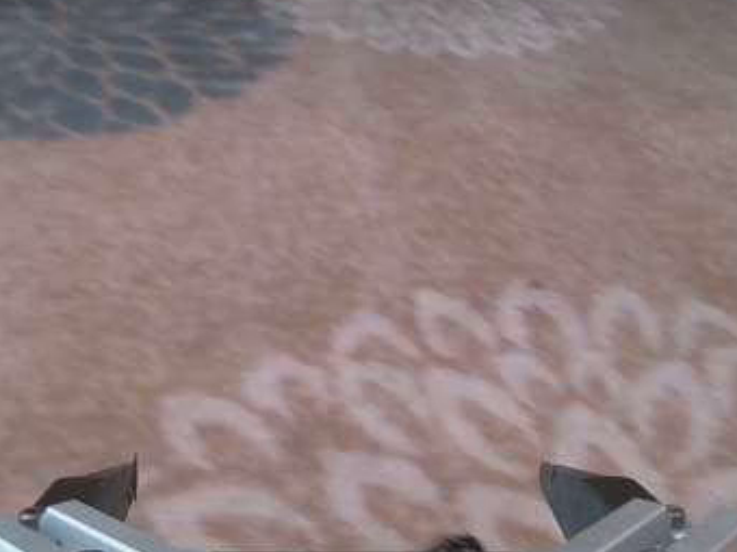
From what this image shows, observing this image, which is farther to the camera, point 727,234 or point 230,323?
point 727,234

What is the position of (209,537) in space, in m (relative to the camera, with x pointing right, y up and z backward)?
(-0.058, -0.095, -0.303)

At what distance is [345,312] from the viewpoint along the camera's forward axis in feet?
1.344

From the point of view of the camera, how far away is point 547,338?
40.7 centimetres

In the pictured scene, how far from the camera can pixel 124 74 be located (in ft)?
1.978

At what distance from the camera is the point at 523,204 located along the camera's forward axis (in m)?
0.500

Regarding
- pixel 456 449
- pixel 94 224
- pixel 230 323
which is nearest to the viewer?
pixel 456 449

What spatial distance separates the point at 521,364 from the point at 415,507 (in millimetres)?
97

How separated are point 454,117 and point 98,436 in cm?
34.2

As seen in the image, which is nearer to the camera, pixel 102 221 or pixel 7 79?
pixel 102 221

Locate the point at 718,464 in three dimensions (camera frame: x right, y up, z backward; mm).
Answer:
(141, -77, -353)

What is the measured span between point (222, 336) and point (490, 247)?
0.514 ft

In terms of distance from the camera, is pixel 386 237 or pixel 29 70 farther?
pixel 29 70

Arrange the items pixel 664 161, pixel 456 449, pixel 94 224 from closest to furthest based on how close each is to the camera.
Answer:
pixel 456 449
pixel 94 224
pixel 664 161

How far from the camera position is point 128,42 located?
65.0 cm

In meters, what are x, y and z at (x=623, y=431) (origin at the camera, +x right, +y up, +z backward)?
(0.106, -0.065, -0.363)

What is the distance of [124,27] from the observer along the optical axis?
673 millimetres

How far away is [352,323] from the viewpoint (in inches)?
15.92

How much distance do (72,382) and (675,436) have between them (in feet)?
0.842

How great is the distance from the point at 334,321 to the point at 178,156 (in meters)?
0.177

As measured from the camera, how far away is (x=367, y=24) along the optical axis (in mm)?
706

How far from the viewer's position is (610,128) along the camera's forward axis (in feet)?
1.914

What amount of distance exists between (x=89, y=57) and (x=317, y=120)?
0.194 meters
